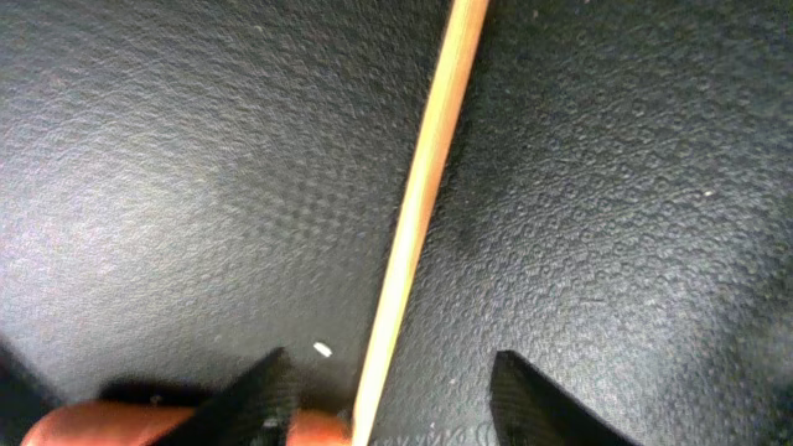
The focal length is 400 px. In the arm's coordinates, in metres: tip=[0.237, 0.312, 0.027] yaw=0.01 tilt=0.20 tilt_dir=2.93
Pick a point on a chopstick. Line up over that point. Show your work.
Chopstick: at (423, 203)
Spot straight below the gripper: (412, 297)
Gap right in the image ≈ 0.002 m
Gap up in the image ≈ 0.031 m
Image right, in the arm's axes = (cos(yaw), sin(yaw)) = (cos(0.01), sin(0.01)) = (1.000, 0.010)
Image up, in the arm's axes = (-sin(yaw), cos(yaw)) = (-0.010, 1.000)
Move = gap right × image right + gap up × image up = 0.002 × (1.000, 0.010) + 0.031 × (-0.010, 1.000) = (0.002, 0.031) m
Goal = tip + move = (0.237, 0.312) + (0.002, 0.031) = (0.239, 0.343) m
Length of the move = √(0.002² + 0.031²) = 0.031 m
Lined up to begin with (within 0.02 m)? 0.031 ≥ 0.02, so no
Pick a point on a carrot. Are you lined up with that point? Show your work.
Carrot: at (74, 429)
Spot straight below the gripper: (412, 297)
Gap right in the image ≈ -0.129 m
Gap up in the image ≈ -0.065 m
Image right, in the arm's axes = (cos(yaw), sin(yaw)) = (cos(0.01), sin(0.01)) = (1.000, 0.010)
Image up, in the arm's axes = (-sin(yaw), cos(yaw)) = (-0.010, 1.000)
Move = gap right × image right + gap up × image up = -0.129 × (1.000, 0.010) + (-0.065) × (-0.010, 1.000) = (-0.128, -0.066) m
Goal = tip + move = (0.237, 0.312) + (-0.128, -0.066) = (0.109, 0.246) m
Length of the move = √((-0.128)² + (-0.066)²) = 0.144 m
Lined up (within 0.02 m)? 0.144 ≥ 0.02, so no
